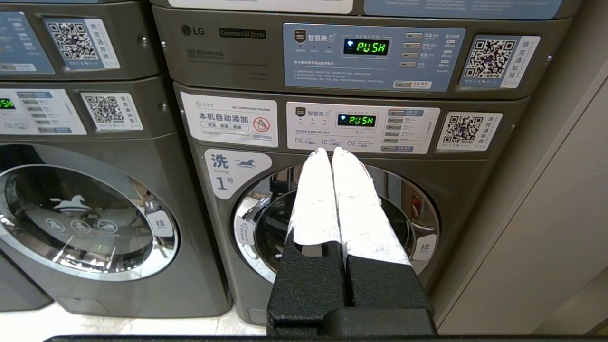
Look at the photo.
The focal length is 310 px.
What's the depth of the point at <219, 40> in this frame?

Estimated at 0.502 m.

Nearer to camera: the point at <116, 297>, or the point at <387, 95>?

The point at <387, 95>.

Depth reading at the point at <274, 48>?

About 0.499 m from the camera.

Which is further off, the point at <268, 153> or the point at <252, 223>?

Farther: the point at <252, 223>

What's the z-distance of the point at <427, 96> from the camera?

It's about 0.538 m away.

